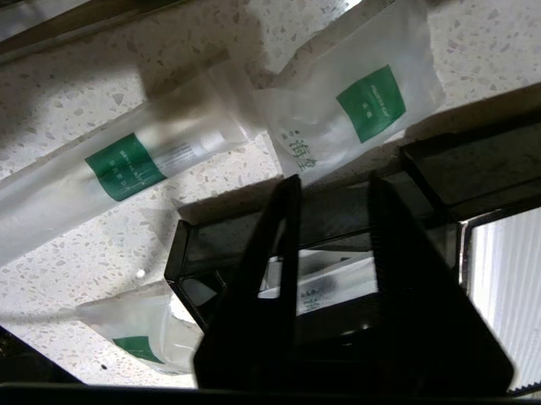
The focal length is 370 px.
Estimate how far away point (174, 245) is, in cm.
19.4
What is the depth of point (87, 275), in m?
0.228
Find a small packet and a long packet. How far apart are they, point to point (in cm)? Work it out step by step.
Small packet: at (360, 106), depth ≈ 16.9 cm
Long packet: at (124, 165), depth ≈ 17.3 cm
Gap across the image ≈ 11.4 cm
Depth gap = 17.3 − 16.9 = 0.4 cm
Distance = √(gap across the image² + depth gap²) = √(11.4² + 0.4²) = 11.4 cm
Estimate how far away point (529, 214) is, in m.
0.161
